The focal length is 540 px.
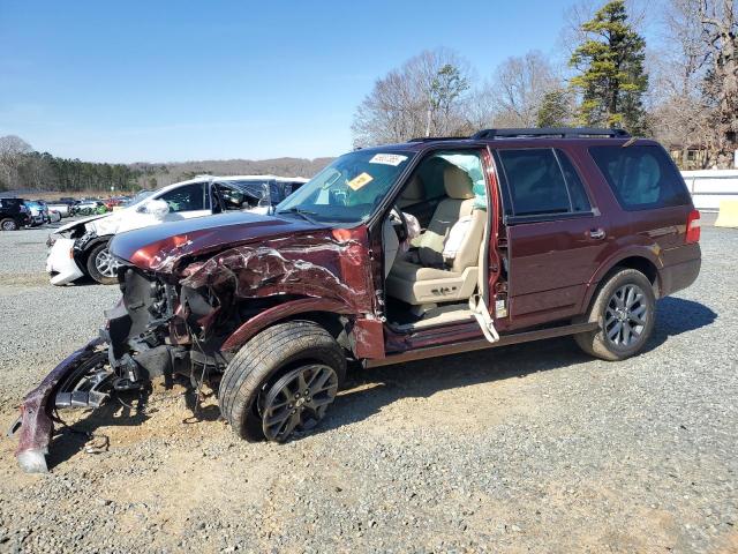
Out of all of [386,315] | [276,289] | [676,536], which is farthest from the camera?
[386,315]

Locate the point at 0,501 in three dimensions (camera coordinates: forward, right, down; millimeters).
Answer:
(3066, -2076, 1264)

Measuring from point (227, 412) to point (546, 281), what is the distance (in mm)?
2697

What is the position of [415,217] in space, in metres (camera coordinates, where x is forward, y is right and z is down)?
(5.47, 0.47, -0.60)

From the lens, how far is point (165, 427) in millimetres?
3914

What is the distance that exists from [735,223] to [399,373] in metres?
16.6

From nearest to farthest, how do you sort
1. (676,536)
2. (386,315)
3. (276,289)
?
(676,536) → (276,289) → (386,315)

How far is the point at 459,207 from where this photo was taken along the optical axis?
5062mm

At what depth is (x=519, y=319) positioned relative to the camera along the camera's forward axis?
4.46 m

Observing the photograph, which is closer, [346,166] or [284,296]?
[284,296]

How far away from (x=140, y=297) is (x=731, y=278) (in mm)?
8880

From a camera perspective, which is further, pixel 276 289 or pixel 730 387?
pixel 730 387

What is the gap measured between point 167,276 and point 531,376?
3.17m

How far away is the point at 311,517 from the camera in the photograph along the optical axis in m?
2.93

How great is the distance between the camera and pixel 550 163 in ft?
15.3

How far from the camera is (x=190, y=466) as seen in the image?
11.2ft

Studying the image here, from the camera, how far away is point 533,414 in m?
4.08

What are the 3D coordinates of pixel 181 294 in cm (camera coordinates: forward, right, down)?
(340, -117, 11)

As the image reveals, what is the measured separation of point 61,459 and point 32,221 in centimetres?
2725

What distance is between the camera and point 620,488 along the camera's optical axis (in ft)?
10.3

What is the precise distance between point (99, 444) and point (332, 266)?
198cm

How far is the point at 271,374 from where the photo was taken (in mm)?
3475

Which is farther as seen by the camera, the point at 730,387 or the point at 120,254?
the point at 730,387
